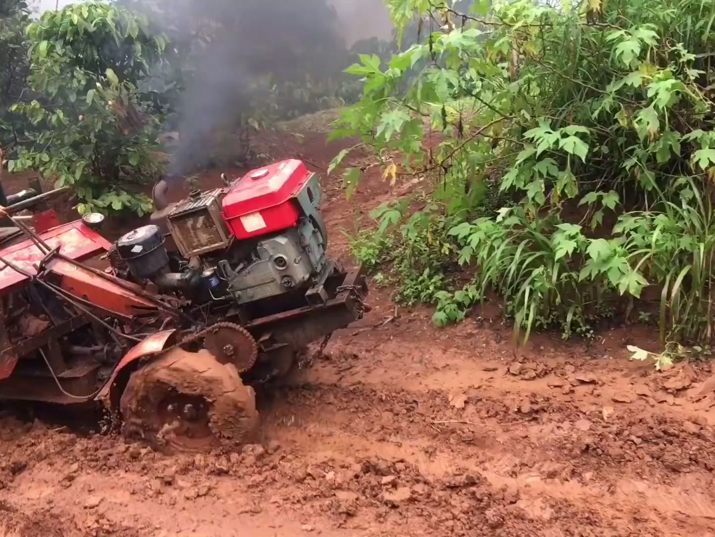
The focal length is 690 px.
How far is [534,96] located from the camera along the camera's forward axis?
5.29 m

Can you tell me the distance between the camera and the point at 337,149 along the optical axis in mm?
9997

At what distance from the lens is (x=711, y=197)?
185 inches

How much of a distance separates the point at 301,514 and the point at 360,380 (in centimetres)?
156

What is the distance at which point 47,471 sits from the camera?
376cm

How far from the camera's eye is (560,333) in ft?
15.6

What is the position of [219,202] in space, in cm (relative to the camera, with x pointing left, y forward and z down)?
(77, 384, -37)

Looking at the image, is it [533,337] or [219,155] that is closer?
[533,337]

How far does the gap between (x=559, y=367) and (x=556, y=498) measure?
1.41m

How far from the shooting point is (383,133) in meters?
5.06

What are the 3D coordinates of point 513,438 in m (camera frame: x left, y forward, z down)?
(-0.83, 3.73, 0.90)

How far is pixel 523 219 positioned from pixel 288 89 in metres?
6.80

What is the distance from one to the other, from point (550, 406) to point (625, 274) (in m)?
0.96

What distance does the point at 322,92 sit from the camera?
11.3 m

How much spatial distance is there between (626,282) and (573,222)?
1.10 metres

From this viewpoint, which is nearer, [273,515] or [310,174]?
[273,515]

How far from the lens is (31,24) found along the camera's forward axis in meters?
7.79

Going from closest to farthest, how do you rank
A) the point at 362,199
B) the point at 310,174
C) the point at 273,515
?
the point at 273,515, the point at 310,174, the point at 362,199

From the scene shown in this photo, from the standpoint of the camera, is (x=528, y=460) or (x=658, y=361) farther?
(x=658, y=361)

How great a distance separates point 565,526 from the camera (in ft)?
9.63

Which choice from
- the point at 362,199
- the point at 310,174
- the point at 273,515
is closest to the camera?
the point at 273,515

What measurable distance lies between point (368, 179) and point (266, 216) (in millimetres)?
4806

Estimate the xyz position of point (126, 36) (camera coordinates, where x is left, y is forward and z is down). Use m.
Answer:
(2.46, 7.30, -2.47)
